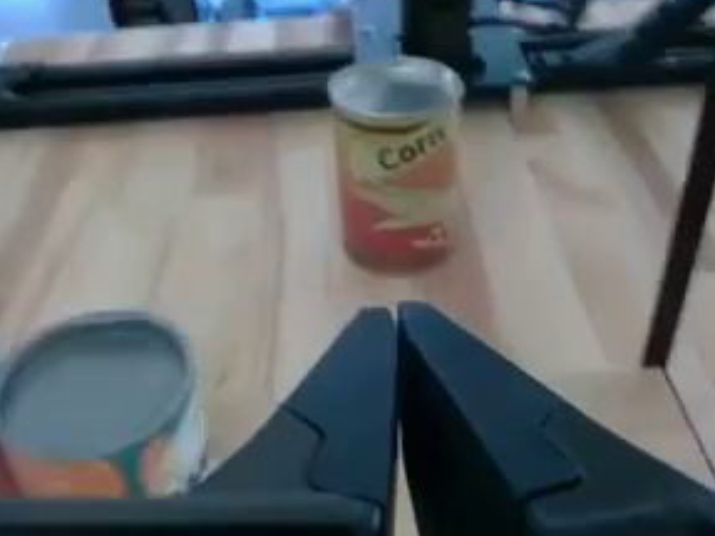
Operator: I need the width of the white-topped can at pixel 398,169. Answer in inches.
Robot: Roughly 2.3 in.
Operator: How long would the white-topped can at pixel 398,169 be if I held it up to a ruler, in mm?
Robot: Somewhere around 111 mm.
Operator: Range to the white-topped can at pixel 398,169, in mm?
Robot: 397 mm from the camera.
